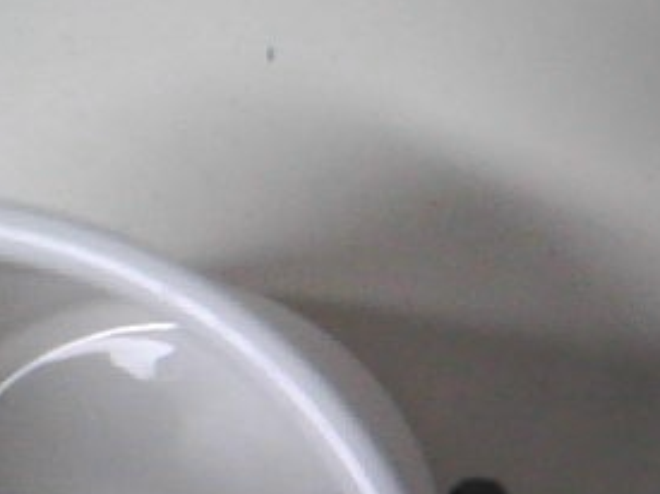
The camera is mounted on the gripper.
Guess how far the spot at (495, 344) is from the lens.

about 179 millimeters

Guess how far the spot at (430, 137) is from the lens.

about 185 millimeters

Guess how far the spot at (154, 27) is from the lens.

about 195 millimeters

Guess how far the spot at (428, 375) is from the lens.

about 181 millimeters

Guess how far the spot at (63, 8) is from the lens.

about 198 millimeters

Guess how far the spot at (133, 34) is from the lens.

about 195 millimeters

